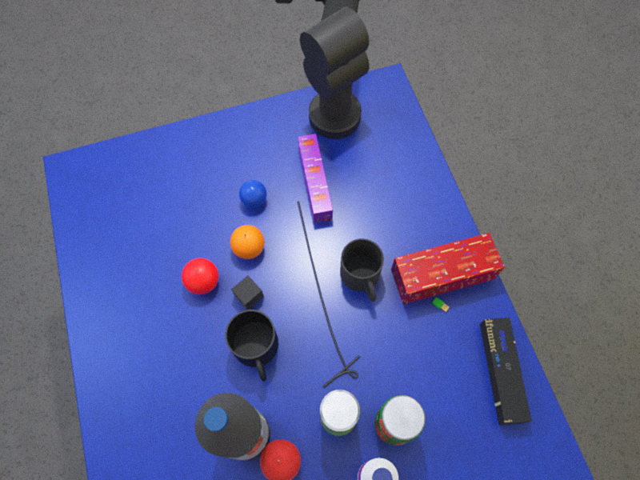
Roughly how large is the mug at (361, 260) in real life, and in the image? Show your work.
True span ≈ 10.4 cm
Opposite edges: (355, 291), (366, 239)
Span in pixels = √((366 - 355)² + (291 - 239)²) = 53 px
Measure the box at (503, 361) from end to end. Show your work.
True span ≈ 18.9 cm
Opposite edges: (495, 319), (515, 423)
Span in pixels = √((515 - 495)² + (423 - 319)²) = 106 px
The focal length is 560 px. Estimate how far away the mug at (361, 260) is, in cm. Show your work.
Distance from the camera = focal length · true span / span in pixels = 560 · 10.4 / 53 = 109.9 cm
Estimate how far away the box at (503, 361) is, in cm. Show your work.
Distance from the camera = focal length · true span / span in pixels = 560 · 18.9 / 106 = 99.8 cm
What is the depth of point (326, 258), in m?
1.148
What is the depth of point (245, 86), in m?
2.285
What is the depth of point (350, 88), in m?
1.155
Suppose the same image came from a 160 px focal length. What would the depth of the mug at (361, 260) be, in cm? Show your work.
Distance from the camera = focal length · true span / span in pixels = 160 · 10.4 / 53 = 31.4 cm
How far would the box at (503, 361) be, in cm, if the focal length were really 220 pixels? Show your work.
Distance from the camera = focal length · true span / span in pixels = 220 · 18.9 / 106 = 39.2 cm
